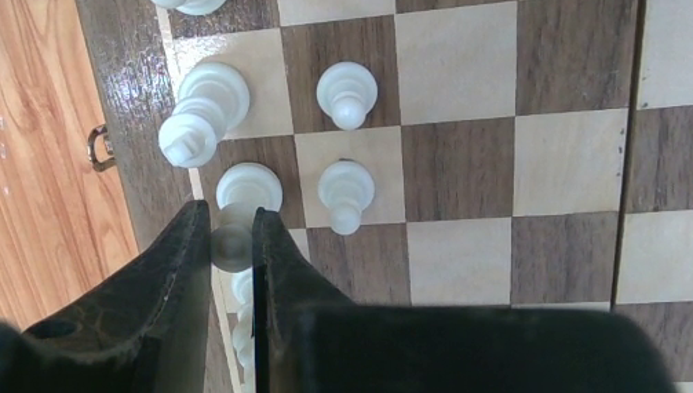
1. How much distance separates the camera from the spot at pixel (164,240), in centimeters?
about 11 cm
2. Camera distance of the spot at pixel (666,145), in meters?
about 0.17 m
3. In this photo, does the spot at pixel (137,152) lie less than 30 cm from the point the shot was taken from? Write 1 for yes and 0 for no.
1
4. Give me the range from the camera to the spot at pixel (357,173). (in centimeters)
about 17 cm
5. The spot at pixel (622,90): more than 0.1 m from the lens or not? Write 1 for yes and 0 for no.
1
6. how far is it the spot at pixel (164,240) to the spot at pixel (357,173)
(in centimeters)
about 7 cm
